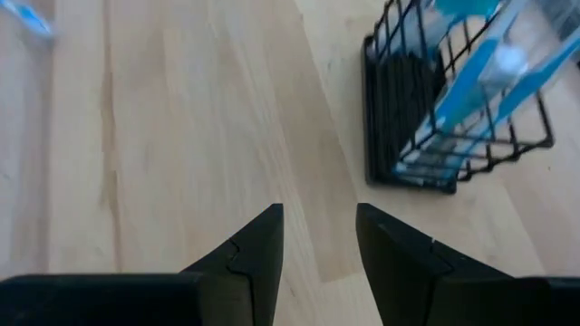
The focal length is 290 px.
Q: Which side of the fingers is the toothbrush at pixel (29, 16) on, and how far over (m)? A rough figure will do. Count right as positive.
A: -0.24
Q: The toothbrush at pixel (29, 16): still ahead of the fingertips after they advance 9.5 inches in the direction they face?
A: no
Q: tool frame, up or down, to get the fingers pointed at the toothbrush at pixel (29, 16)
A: up
